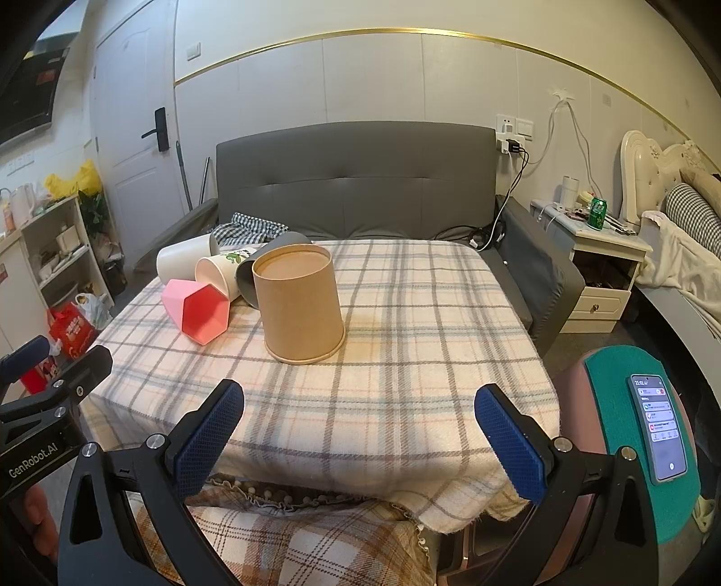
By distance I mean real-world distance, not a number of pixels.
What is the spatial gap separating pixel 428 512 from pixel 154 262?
1038 millimetres

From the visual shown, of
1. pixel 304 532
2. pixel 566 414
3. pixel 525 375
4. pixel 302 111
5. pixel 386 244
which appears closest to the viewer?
pixel 304 532

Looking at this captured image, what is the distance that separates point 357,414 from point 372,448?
0.03 m

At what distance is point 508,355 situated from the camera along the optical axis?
0.806 ft

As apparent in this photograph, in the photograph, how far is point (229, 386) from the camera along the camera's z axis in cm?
9.3

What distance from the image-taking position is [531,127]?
31.68 inches

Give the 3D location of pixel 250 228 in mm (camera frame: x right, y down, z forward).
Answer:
(-443, -299, 1030)

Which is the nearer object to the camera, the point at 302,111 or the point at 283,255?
the point at 283,255

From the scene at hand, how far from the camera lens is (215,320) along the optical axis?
0.935 feet

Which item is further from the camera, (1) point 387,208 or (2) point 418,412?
(1) point 387,208

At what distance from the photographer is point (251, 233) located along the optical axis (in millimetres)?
1015

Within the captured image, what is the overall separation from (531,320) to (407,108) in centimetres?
87.6

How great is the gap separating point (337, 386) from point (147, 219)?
5.861 ft

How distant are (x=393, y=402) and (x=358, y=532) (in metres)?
0.12

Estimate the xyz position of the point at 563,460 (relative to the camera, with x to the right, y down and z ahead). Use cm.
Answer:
(5.7, 4.4, 5.3)

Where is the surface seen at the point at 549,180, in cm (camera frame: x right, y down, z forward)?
(82.6, -53.2, 91.7)

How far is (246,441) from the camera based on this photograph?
0.18 meters

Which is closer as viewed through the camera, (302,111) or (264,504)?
(264,504)

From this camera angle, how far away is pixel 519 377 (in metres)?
0.22

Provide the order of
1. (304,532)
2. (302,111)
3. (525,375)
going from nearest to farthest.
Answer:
(304,532) < (525,375) < (302,111)

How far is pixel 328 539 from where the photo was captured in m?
0.15

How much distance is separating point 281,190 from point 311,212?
15.5 centimetres

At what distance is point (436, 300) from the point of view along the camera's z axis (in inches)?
12.91
